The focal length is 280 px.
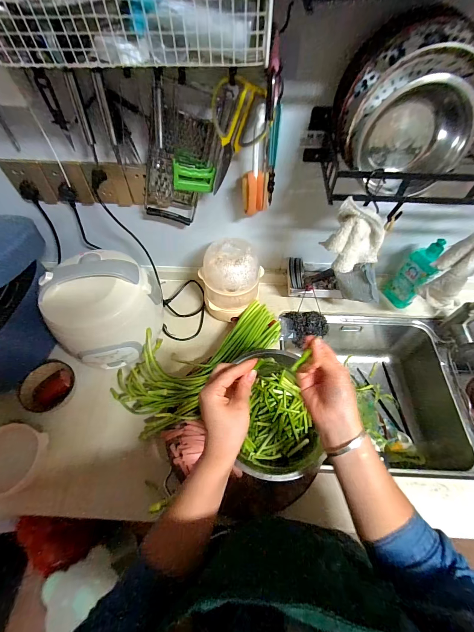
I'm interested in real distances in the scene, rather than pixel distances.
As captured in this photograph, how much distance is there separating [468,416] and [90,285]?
872 mm

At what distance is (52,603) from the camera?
972mm

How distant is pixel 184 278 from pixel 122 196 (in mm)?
271

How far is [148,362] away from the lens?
0.629 m

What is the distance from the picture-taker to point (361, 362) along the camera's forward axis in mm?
894

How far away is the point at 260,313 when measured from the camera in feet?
2.277

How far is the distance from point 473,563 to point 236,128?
5.490ft

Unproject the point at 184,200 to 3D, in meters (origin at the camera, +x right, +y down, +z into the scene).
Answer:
(-0.110, -0.244, 0.594)

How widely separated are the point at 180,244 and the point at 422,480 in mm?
776

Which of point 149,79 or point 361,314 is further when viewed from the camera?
point 361,314

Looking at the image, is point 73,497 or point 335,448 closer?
point 335,448

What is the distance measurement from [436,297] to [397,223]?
0.219 metres

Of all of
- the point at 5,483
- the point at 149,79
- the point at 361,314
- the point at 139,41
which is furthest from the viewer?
the point at 361,314

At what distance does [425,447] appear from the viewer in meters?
0.728

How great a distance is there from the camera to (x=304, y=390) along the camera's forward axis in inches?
15.49

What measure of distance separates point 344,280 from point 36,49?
0.611 meters

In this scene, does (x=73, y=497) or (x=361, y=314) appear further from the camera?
(x=361, y=314)

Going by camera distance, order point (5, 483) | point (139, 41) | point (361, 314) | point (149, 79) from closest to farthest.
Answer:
point (139, 41) → point (149, 79) → point (5, 483) → point (361, 314)

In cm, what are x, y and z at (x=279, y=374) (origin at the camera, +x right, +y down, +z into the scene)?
(9.0, 12.6, 60.7)

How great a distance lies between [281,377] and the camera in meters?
0.597

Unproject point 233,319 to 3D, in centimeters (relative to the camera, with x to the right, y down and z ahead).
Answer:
(-0.9, 0.8, 72.4)

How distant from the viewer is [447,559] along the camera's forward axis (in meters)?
0.308

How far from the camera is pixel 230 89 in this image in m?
0.446
